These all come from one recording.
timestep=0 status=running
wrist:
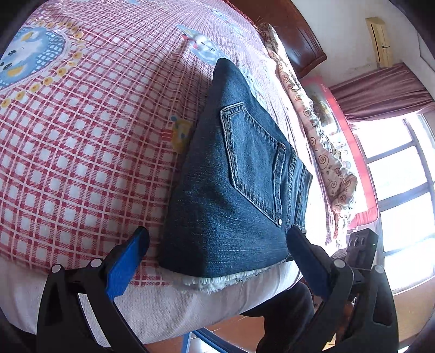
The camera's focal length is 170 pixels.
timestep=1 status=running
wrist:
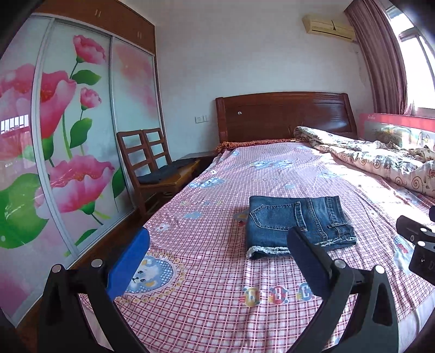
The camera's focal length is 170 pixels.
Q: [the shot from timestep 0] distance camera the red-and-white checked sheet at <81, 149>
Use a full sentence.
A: The camera is separated from the red-and-white checked sheet at <81, 149> by 8.5 cm.
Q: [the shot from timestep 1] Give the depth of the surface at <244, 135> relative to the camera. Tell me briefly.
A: The surface at <244, 135> sits 188.6 cm from the camera.
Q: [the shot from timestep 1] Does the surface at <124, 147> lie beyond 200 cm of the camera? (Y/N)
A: N
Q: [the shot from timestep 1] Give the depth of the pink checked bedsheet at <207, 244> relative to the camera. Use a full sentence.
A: The pink checked bedsheet at <207, 244> appears at a camera distance of 38.6 cm.
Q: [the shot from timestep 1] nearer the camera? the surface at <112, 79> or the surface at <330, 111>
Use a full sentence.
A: Of the surface at <112, 79> and the surface at <330, 111>, the shallower in depth is the surface at <112, 79>.
